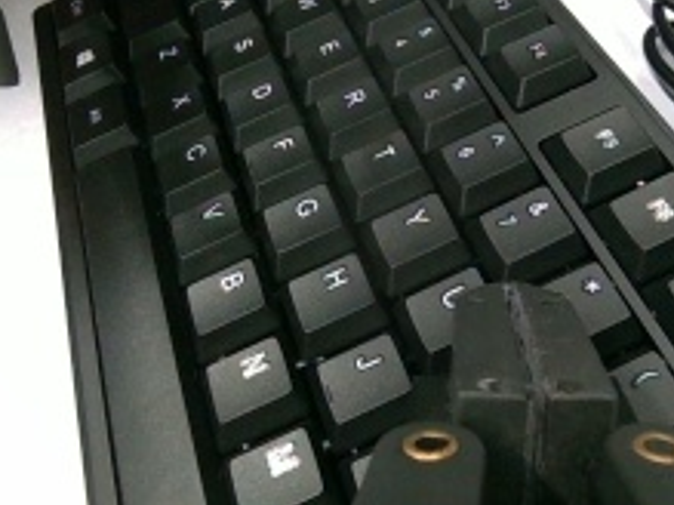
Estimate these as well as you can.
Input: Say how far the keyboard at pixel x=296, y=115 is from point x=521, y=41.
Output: about 5.3 cm
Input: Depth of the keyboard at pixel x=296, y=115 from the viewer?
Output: about 15.6 cm
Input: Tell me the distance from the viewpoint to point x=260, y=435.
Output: about 11.6 cm
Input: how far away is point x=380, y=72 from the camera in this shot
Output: about 16.0 cm
